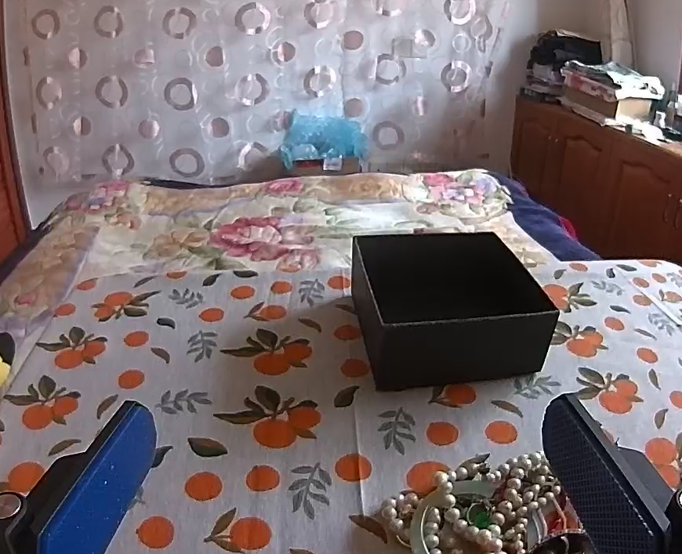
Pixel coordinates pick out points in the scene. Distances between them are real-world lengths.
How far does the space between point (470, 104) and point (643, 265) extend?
1875mm

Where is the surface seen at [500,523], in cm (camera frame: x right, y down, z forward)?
(8.0, 12.5, 21.3)

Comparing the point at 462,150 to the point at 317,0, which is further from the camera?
the point at 462,150

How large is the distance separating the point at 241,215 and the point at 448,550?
3.958 ft

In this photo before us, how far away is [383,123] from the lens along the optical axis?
216.0cm

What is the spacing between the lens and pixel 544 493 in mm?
229

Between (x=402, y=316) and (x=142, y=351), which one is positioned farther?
(x=402, y=316)

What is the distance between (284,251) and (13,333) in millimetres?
636

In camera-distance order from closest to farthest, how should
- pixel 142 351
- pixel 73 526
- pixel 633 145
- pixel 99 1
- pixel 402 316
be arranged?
pixel 73 526 < pixel 142 351 < pixel 402 316 < pixel 633 145 < pixel 99 1

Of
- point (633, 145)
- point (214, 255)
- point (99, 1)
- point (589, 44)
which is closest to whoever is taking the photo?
point (214, 255)

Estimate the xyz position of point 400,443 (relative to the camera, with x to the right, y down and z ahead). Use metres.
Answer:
(0.036, 0.102, 0.281)

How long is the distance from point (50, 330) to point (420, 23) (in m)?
2.076

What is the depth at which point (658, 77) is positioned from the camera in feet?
5.473

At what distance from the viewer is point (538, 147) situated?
208.9 cm

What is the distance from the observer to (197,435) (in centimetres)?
28.2

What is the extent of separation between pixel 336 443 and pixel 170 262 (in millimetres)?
900

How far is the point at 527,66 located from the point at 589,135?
635mm

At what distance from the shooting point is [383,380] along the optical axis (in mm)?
313

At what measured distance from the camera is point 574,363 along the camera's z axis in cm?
34.2

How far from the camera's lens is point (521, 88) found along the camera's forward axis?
218.2 centimetres

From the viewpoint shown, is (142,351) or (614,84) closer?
(142,351)

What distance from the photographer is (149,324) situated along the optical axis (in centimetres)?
37.8

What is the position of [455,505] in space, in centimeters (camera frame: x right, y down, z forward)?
(5.9, 11.8, 22.5)
